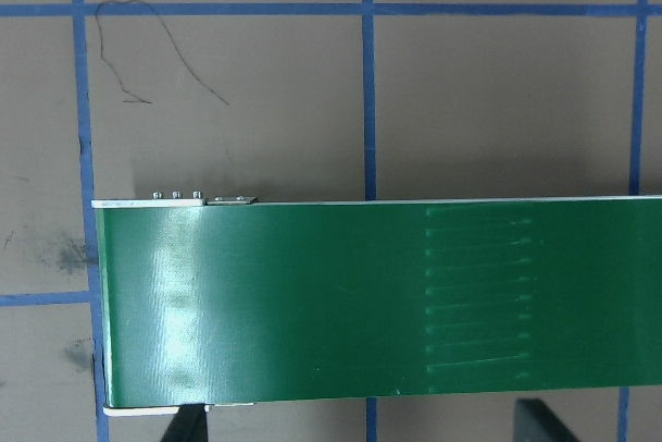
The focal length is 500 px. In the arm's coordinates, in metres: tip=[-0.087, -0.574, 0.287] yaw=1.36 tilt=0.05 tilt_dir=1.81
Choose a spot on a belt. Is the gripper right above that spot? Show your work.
Belt: pixel (347, 296)
Spot straight below the gripper: (319, 285)
Offset right in the picture ~ 0.021 m
Offset up in the picture ~ -0.010 m
Picture right, in the arm's axes = (cos(yaw), sin(yaw)) = (cos(1.36), sin(1.36)) = (0.209, 0.978)
Picture up, in the arm's axes = (-sin(yaw), cos(yaw)) = (-0.978, 0.209)
Move = offset right * picture right + offset up * picture up = 0.021 * (0.209, 0.978) + (-0.010) * (-0.978, 0.209) = (0.014, 0.018) m
Goal = tip + move = (-0.087, -0.574) + (0.014, 0.018) = (-0.073, -0.556) m
Length of the move = sqrt(0.014**2 + 0.018**2) = 0.023 m
Lined up (within 0.02 m)? 0.023 >= 0.02, so no
